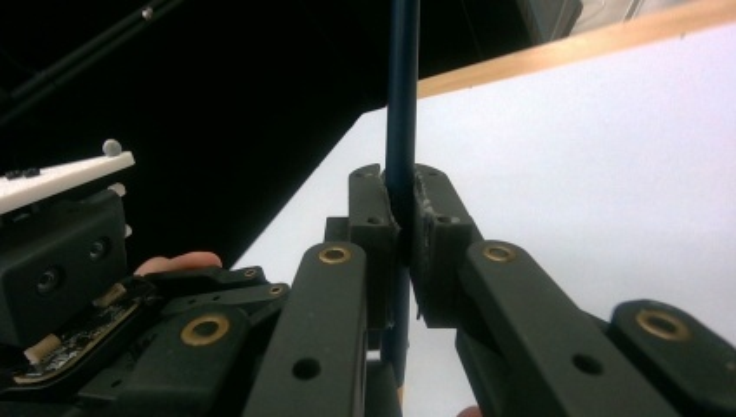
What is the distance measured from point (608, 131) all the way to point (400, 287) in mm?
256

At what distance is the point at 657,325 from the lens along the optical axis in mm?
60

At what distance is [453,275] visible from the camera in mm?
82

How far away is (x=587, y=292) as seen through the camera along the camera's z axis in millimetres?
204

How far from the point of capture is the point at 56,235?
0.425 feet

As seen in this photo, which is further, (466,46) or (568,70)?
(466,46)

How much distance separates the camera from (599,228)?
8.94 inches

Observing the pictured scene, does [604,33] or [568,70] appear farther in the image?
[604,33]

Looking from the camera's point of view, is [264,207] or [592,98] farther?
[264,207]

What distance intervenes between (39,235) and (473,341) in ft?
0.469

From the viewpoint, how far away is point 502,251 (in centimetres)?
7.7

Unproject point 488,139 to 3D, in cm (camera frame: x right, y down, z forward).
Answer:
(11.5, -6.5, 35.7)

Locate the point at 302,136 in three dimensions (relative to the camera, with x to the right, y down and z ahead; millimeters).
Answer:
(-223, -248, 1308)

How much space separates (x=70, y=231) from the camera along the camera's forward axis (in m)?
0.133

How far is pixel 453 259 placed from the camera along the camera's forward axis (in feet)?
0.267

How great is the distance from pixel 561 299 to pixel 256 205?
1186 mm

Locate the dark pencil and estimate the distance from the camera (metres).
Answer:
(401, 105), 0.097 metres

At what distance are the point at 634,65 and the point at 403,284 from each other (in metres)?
0.332
